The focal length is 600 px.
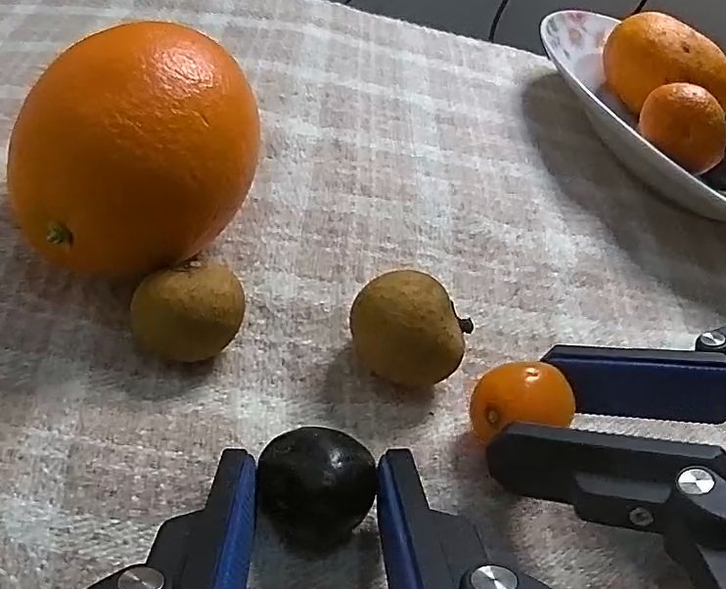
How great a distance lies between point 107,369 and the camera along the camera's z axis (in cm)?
13.4

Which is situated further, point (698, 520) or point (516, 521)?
point (516, 521)

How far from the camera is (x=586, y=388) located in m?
0.147

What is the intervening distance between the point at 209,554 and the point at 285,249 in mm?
105

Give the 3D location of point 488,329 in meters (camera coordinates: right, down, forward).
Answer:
(0.037, 0.010, 0.175)

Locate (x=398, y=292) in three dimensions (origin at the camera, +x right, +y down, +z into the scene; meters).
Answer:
(0.008, -0.001, 0.142)

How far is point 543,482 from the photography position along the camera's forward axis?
12.3 cm

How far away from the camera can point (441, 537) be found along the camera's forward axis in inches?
3.62

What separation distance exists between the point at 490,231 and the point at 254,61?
0.121 m

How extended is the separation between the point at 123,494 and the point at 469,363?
9.7 centimetres

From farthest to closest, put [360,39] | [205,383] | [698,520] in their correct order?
[360,39] → [205,383] → [698,520]

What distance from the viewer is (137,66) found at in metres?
0.123

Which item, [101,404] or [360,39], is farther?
[360,39]

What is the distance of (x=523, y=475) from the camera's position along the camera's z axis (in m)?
0.125

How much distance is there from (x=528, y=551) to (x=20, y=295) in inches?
5.62

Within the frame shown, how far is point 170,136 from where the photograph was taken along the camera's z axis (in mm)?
124

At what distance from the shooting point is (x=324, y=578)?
0.115 m
